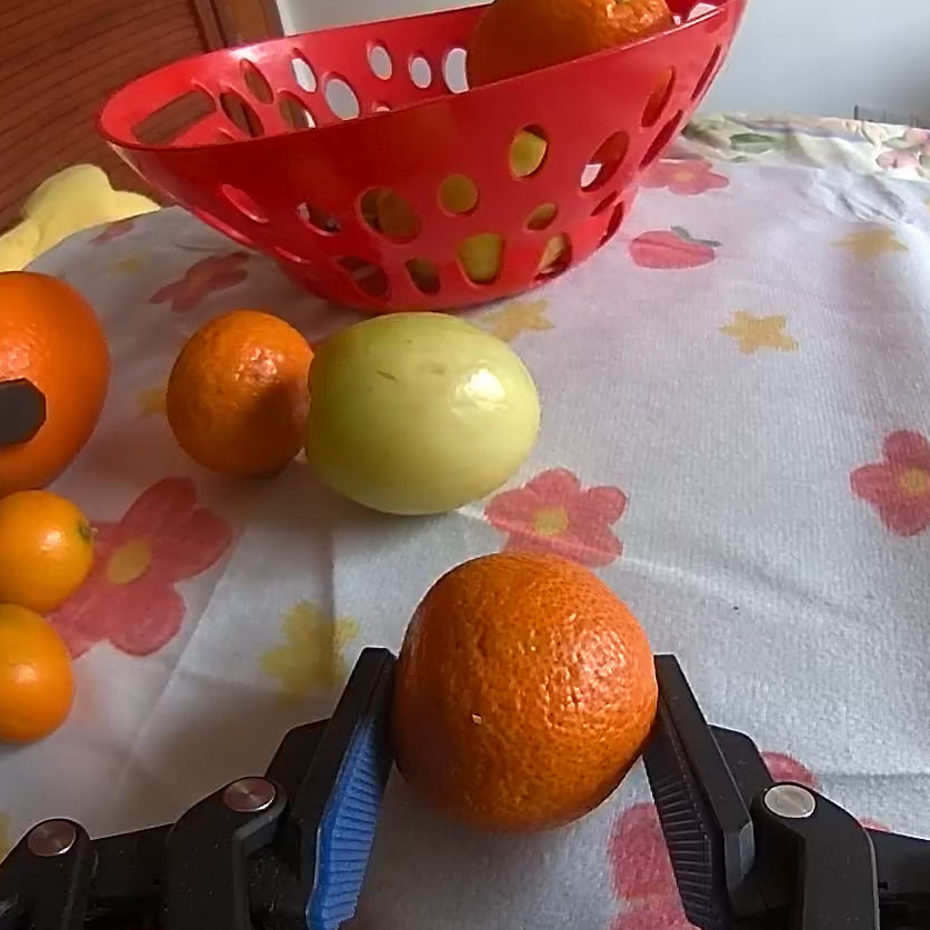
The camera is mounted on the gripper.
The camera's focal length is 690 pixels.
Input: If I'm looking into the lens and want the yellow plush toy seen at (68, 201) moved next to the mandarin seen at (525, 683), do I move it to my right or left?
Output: left
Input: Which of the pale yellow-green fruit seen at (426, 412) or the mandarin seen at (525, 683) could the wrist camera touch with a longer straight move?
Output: the pale yellow-green fruit
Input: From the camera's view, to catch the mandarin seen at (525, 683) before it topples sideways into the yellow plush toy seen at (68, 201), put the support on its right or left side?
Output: left
